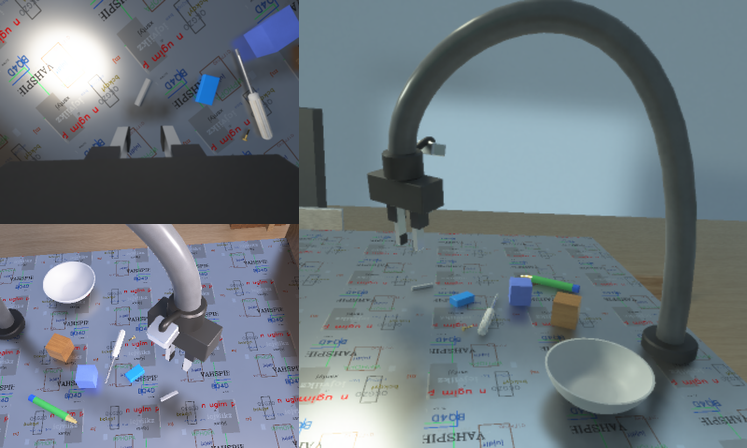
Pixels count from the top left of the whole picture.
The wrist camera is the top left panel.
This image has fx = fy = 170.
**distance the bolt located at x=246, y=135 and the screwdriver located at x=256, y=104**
53 mm

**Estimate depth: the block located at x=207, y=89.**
252 mm

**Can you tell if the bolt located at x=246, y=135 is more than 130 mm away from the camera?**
Yes

